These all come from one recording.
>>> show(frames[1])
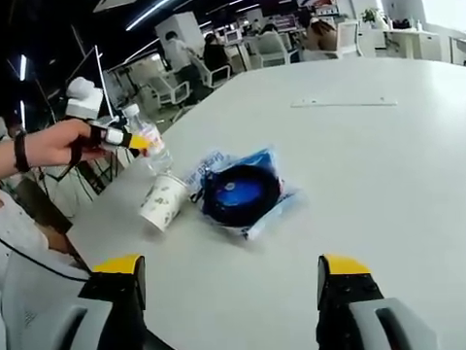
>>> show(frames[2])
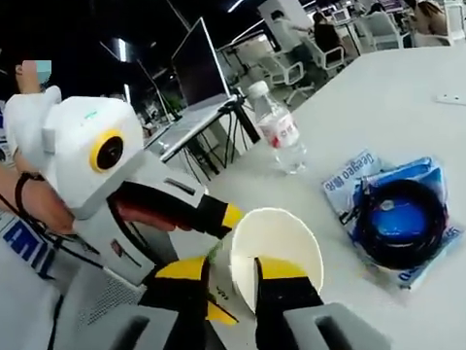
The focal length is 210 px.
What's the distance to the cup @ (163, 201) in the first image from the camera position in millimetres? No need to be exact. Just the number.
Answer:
299
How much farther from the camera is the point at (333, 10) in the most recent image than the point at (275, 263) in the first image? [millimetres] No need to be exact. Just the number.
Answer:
2064
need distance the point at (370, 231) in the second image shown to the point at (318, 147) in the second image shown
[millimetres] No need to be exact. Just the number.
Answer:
256
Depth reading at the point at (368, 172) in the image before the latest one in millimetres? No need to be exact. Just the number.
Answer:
263
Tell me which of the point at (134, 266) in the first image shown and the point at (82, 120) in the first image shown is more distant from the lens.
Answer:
point at (82, 120) in the first image shown
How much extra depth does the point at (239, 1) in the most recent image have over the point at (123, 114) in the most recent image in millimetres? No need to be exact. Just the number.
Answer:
3720
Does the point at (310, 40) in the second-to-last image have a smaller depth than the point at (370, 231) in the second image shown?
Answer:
no
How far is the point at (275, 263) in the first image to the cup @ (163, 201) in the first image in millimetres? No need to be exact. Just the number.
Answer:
185
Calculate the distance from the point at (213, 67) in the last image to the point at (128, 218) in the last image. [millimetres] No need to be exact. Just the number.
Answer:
451
